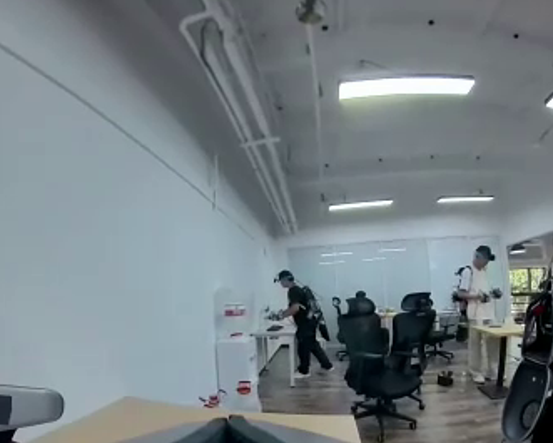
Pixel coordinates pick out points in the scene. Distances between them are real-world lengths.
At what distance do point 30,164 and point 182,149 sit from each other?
4.146 feet

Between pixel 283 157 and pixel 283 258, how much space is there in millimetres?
2006

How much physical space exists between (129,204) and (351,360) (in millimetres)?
1950

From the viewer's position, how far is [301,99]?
3353mm

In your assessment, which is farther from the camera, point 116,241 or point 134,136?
point 134,136

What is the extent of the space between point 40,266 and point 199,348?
128.5 centimetres

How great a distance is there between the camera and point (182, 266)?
5.224 feet

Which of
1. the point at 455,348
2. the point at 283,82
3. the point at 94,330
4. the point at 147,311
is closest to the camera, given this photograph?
the point at 94,330

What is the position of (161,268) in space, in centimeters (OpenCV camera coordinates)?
(-66.3, 25.0, 134.1)

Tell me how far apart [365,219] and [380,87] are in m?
3.507

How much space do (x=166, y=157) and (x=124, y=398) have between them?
4.745ft

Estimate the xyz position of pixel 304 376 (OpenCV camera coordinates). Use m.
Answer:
(0.463, 2.104, 3.067)

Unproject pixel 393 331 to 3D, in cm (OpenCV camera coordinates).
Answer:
(110.6, 94.4, 210.7)

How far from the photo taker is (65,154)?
0.809 metres

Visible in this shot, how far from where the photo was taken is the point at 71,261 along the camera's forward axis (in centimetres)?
74.9

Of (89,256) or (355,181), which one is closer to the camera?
(89,256)

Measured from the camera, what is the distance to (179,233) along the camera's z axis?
1623mm

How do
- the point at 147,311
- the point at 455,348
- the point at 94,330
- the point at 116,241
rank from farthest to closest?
the point at 455,348, the point at 147,311, the point at 116,241, the point at 94,330

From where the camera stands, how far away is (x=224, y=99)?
1917mm

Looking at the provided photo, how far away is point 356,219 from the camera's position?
5.235 metres

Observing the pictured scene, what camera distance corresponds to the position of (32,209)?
62.9cm

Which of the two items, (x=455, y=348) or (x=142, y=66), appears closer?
(x=142, y=66)

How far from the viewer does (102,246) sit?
931 mm
